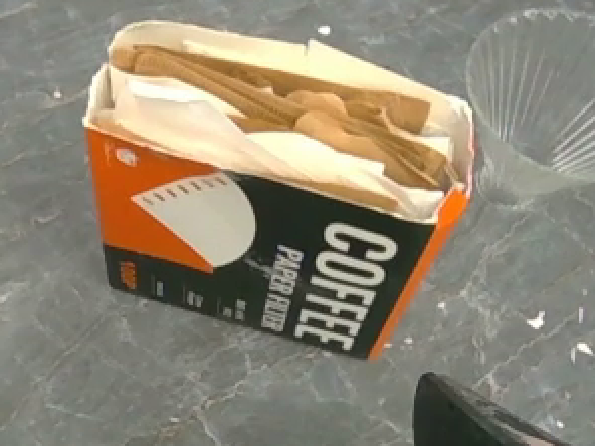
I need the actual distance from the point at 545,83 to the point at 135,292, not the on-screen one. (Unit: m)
0.22 m
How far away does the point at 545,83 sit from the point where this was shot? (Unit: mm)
450 mm
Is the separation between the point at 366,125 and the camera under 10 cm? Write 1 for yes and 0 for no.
0
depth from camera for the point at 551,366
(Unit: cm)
43 cm
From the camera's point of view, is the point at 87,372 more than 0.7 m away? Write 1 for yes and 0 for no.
0
